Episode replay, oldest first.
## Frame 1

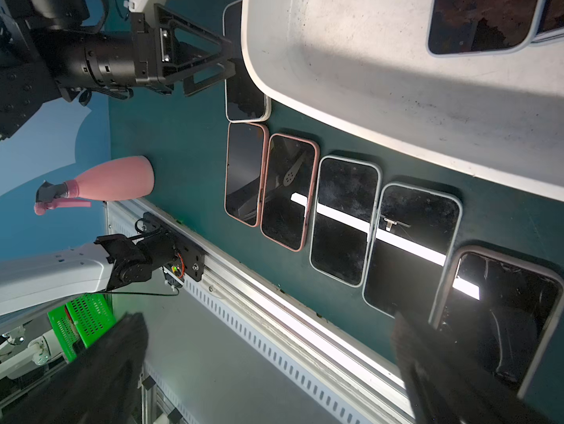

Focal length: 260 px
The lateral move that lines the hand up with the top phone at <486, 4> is 18 centimeters to the right.
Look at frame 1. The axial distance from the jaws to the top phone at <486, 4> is 19 centimeters.
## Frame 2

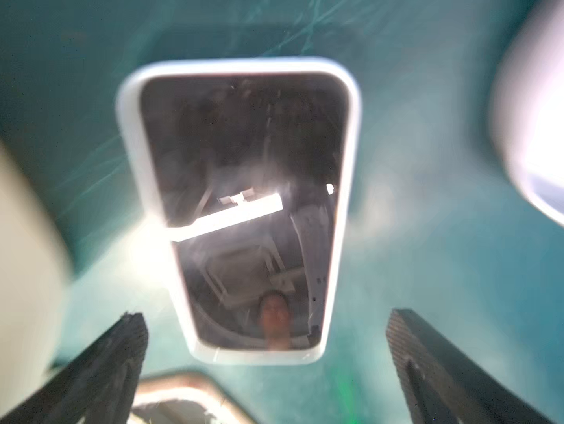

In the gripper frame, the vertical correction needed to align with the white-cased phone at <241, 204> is 3 centimeters up.
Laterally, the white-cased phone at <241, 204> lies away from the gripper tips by 1 centimeter to the left.
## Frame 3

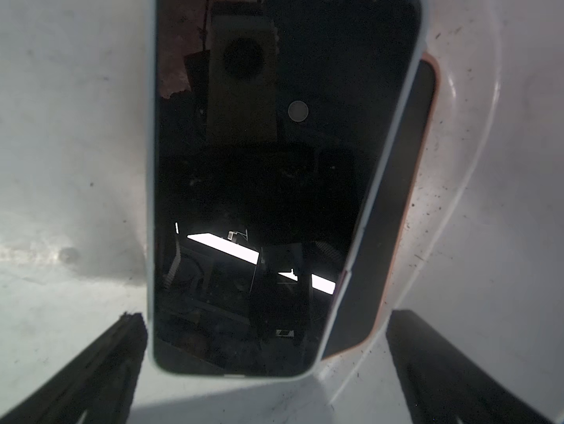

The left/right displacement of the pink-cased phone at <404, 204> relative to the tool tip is 7 centimeters to the right.
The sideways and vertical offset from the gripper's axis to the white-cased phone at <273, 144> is 0 centimeters to the right and 6 centimeters up.
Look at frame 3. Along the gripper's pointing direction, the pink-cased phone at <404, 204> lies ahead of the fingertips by 5 centimeters.
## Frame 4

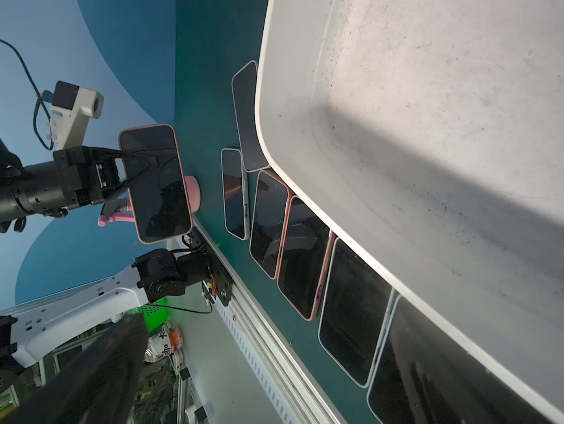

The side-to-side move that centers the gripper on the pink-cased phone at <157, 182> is 14 centimeters to the left.
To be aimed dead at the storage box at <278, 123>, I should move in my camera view up.
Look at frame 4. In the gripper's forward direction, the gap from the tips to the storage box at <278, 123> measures 21 centimeters.
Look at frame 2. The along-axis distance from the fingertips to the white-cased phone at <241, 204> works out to 4 centimeters.
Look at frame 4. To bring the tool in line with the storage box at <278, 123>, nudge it right.
